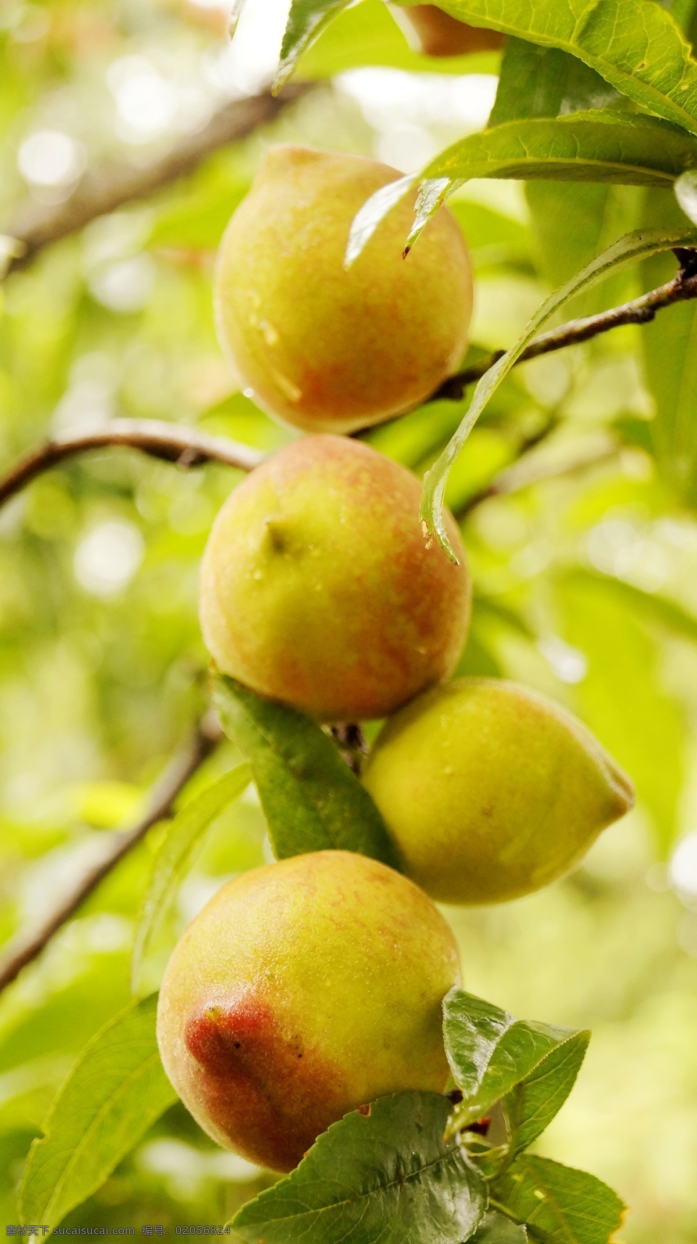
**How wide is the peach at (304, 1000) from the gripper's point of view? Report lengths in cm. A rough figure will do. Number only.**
6

